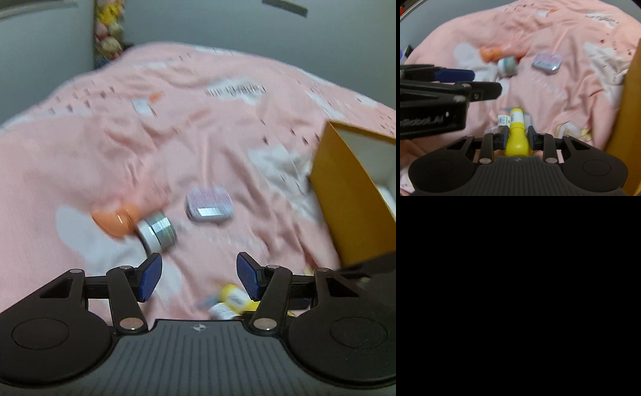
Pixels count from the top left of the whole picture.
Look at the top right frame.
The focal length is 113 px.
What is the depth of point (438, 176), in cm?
3.6
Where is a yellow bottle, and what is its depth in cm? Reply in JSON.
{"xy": [517, 134], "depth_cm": 11.7}
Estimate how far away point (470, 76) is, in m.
0.149
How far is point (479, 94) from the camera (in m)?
0.095
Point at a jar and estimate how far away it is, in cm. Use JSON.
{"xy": [507, 67], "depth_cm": 21.9}
